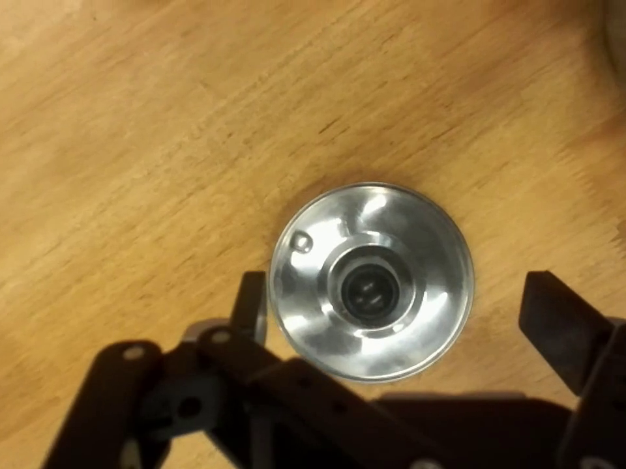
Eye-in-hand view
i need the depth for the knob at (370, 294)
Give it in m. 0.212 meters
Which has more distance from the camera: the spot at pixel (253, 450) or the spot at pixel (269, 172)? the spot at pixel (269, 172)
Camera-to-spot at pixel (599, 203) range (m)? 0.223 meters
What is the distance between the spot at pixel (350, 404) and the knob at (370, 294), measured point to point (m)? 0.129 meters
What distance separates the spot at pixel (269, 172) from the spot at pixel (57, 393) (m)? 0.160 meters
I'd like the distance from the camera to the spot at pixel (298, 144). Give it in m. 0.229 meters
